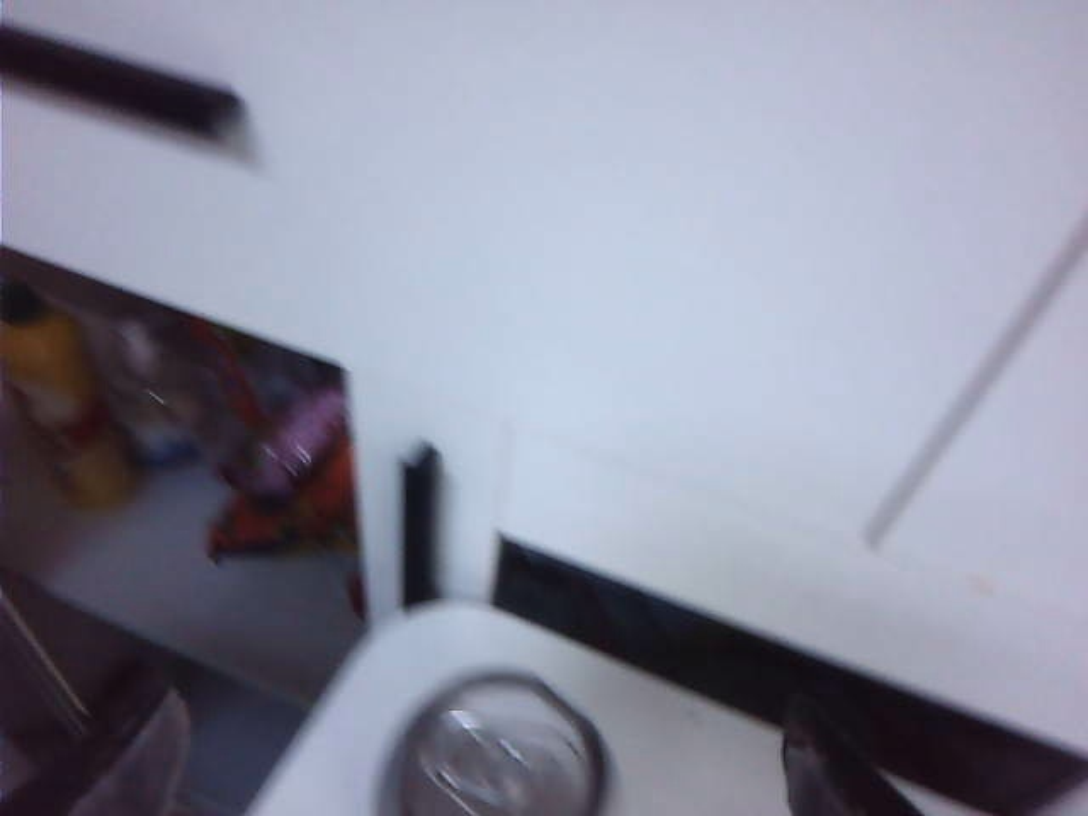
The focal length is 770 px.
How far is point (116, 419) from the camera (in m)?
0.668
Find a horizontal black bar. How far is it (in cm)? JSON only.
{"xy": [201, 109], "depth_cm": 21.8}
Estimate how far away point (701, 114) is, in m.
0.183
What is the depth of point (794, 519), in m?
0.260
